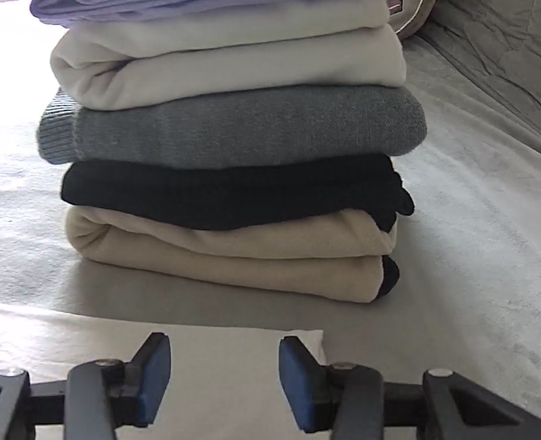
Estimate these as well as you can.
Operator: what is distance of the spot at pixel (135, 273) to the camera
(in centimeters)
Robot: 25.5
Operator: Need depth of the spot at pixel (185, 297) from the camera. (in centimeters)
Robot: 24.3
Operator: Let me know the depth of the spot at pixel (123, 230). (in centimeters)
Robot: 25.2
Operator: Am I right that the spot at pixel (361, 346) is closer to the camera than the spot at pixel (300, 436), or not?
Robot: no
